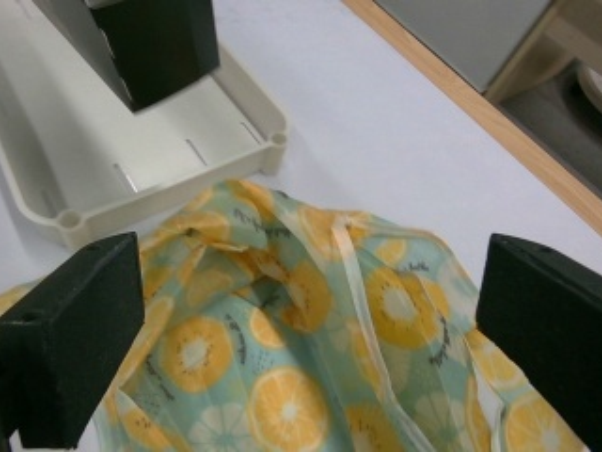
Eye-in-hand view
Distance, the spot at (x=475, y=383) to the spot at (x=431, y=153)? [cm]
25.0 cm.
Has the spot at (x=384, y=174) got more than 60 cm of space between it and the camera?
No.
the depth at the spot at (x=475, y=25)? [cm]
141.9 cm.
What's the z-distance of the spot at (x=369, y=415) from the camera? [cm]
23.0 cm.
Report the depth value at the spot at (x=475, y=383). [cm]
21.8 cm.
